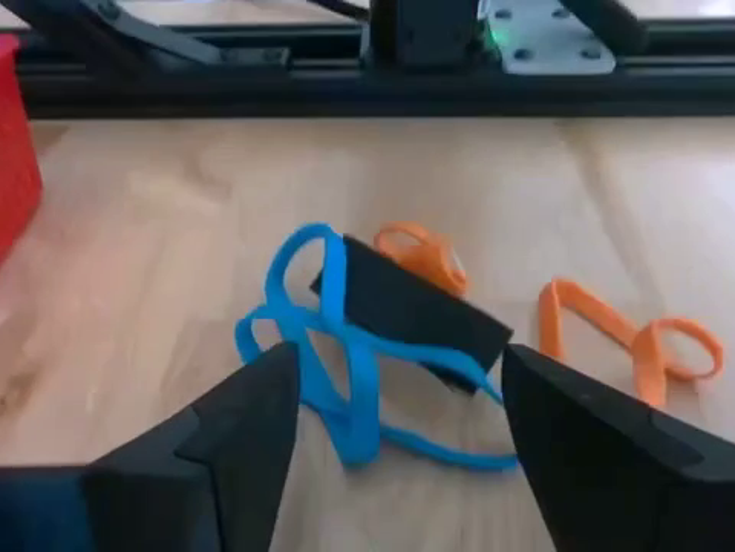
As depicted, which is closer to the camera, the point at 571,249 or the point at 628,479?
the point at 628,479

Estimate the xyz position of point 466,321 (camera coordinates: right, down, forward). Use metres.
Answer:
(0.024, 0.011, 0.120)

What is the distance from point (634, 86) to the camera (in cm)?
23.0

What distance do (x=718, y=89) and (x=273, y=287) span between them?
226mm

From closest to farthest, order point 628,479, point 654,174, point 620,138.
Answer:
1. point 628,479
2. point 654,174
3. point 620,138

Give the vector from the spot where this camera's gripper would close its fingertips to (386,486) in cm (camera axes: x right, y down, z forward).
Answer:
(-0.4, 3.0, 0.6)

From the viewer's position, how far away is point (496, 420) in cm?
12.6

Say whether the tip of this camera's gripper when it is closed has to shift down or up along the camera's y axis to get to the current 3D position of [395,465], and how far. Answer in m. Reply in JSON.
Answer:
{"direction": "down", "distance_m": 0.026}

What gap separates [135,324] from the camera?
0.151 meters

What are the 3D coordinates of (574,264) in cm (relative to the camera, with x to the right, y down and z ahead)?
(6.9, -0.4, 16.6)

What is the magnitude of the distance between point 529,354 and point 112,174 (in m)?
0.190

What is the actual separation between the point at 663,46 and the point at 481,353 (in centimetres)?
22.7

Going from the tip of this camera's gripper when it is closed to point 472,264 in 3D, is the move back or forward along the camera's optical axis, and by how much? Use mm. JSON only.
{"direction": "forward", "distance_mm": 58}

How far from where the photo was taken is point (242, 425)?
6.7cm

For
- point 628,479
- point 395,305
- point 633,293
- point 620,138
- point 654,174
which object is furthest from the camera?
point 620,138

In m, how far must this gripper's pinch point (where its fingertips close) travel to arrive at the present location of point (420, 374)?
0.028

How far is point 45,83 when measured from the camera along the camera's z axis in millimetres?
236

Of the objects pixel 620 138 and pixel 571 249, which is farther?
pixel 620 138

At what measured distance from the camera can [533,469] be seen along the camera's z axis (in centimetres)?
9.1

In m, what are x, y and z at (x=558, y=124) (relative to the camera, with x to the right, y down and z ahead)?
(0.089, -0.070, 0.234)

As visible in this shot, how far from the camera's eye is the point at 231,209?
191 mm

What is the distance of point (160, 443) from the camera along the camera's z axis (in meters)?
0.061

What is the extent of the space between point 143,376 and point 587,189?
172 millimetres

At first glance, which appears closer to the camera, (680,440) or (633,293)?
(680,440)

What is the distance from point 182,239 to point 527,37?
18.5 cm

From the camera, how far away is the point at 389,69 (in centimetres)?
23.3

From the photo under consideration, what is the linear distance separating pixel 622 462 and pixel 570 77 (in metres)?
0.205
